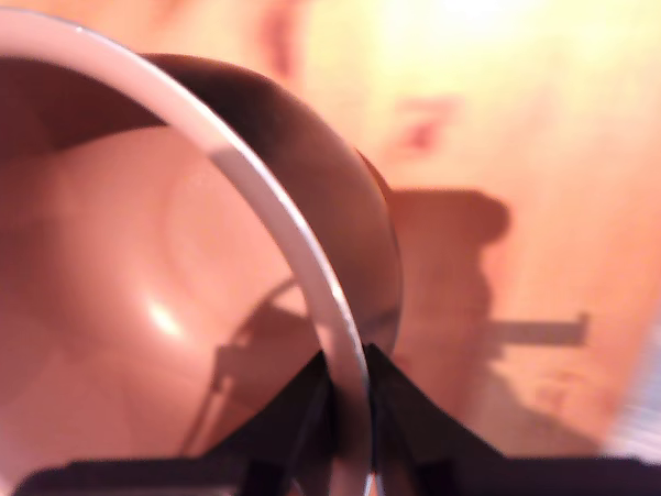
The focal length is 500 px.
The distance from the camera to the surface at x=635, y=103 is 250 millimeters.
The difference in camera distance, the surface at x=450, y=11 minus the surface at x=253, y=186, is 164 millimeters.
Ranking the surface at x=316, y=437 and the surface at x=337, y=25 by depth, the farther comes out as the surface at x=337, y=25.
The depth of the surface at x=117, y=15 minus the depth of the surface at x=561, y=42 comes out to 56 millimeters.
Between the surface at x=337, y=25 and the surface at x=561, y=42, the distance is 116 millimeters.
